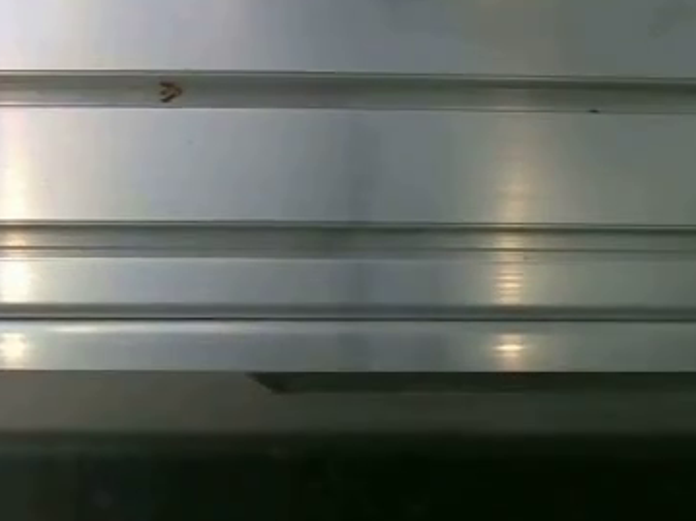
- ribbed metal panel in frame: Yes.
